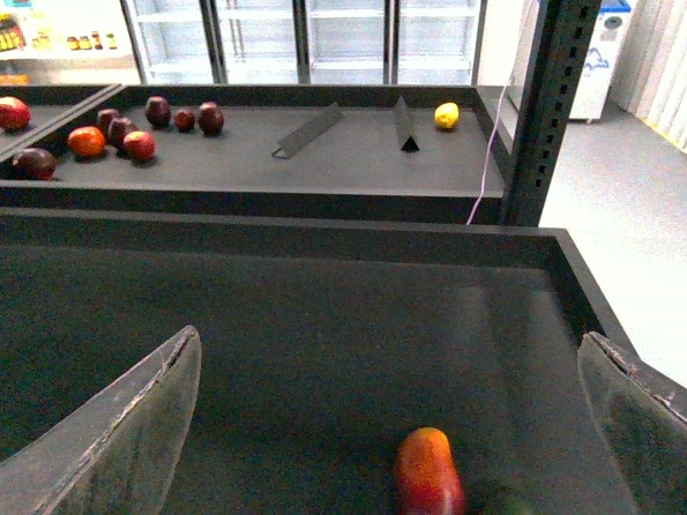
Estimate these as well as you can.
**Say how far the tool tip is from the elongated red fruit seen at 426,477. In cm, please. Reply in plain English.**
The elongated red fruit seen at 426,477 sits 40.7 centimetres from the gripper's fingertips.

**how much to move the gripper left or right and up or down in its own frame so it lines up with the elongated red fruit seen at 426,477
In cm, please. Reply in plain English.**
In the gripper's frame, pointing the fingers straight at the elongated red fruit seen at 426,477 calls for a shift of 6.5 centimetres to the right and 35.1 centimetres down.

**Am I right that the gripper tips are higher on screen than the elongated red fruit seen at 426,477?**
Yes.

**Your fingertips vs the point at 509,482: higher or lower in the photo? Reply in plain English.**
In the photo, the fingertips appear higher than the point at 509,482.

